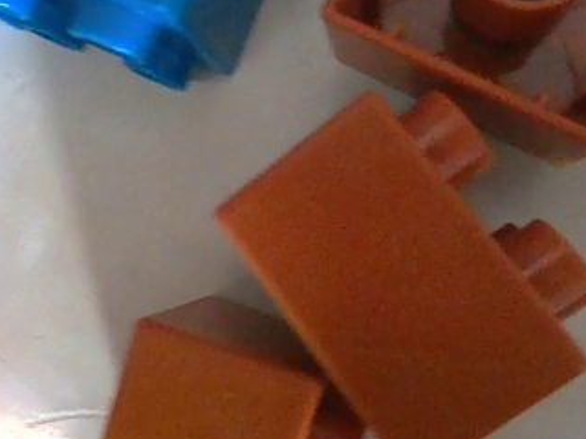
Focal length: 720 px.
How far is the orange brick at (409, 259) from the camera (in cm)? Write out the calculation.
Real size ~ 3.1 cm
Opposite edges: (313, 134), (525, 409)
Size in the image = sqrt((525 - 313)**2 + (409 - 134)**2) = 347 px
Distance from the camera = focal length * real size / size in the image = 720 * 3.1 / 347 = 6.4 cm
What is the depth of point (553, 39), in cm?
8.8
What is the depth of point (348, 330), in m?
0.066
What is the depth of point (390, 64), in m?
0.081
